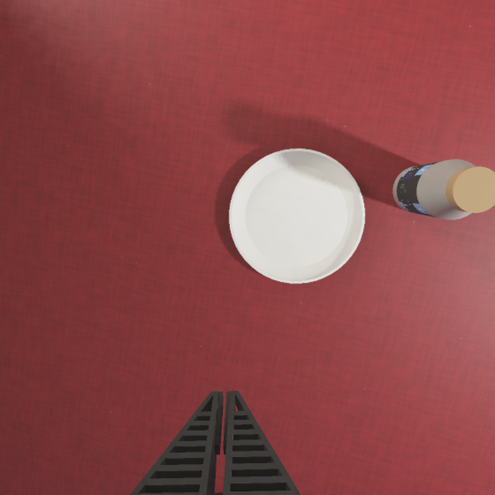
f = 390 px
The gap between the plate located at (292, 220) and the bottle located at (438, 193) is 31 millimetres.
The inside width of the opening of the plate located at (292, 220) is 129 millimetres.
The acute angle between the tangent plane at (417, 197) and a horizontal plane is 90°.
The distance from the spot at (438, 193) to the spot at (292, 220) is 150 millimetres.
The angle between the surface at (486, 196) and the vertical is 90°.
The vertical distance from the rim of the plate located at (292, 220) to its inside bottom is 9 millimetres.
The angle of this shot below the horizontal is 79°.
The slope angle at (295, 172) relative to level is 0°.
